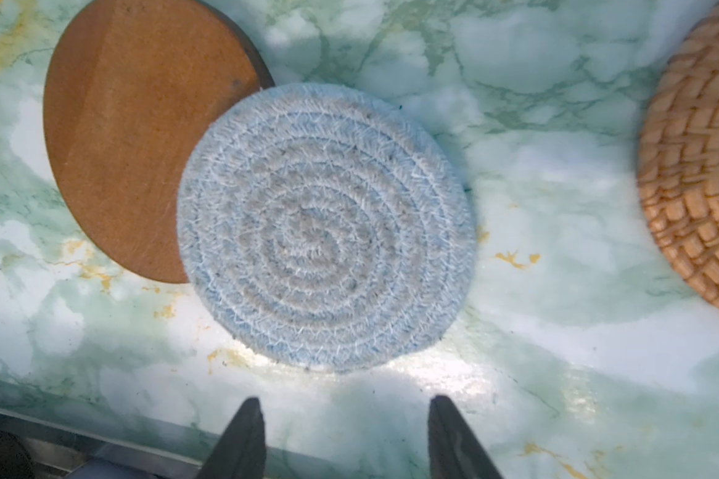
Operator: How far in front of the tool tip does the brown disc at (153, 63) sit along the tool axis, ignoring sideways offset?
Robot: About 0.094 meters.
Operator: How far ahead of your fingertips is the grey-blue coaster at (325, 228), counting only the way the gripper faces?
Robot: About 0.062 meters.
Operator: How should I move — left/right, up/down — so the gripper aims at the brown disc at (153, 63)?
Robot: 0.069 meters to the left / 0.057 meters up.
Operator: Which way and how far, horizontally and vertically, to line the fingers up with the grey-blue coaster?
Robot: 0.004 meters to the left / 0.010 meters up.
